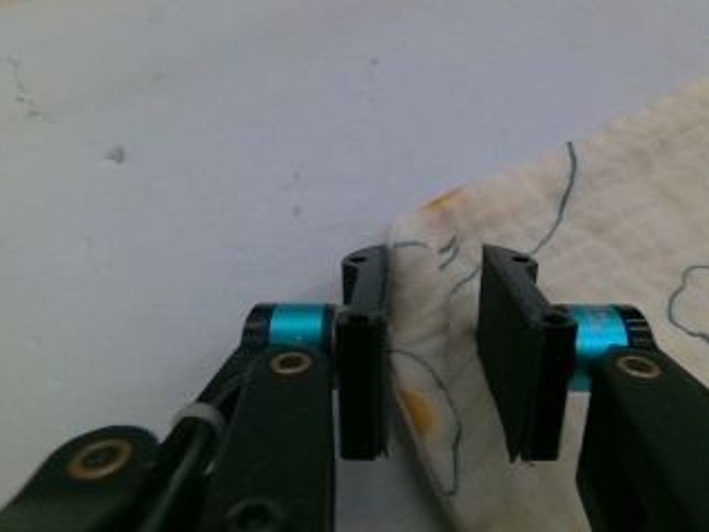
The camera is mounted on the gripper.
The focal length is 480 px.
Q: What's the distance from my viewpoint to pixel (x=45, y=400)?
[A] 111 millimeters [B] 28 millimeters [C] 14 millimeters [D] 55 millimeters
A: [A]
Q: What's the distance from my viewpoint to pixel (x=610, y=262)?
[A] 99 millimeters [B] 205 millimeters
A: [A]
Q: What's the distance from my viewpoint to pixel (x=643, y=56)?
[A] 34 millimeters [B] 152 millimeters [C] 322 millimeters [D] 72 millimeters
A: [B]
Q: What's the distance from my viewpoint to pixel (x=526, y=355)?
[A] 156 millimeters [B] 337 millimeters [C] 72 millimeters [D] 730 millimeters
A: [C]
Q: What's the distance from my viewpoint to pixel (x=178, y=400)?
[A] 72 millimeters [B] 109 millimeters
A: [B]
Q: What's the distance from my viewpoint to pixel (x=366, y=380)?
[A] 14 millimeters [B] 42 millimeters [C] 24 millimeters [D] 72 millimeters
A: [D]
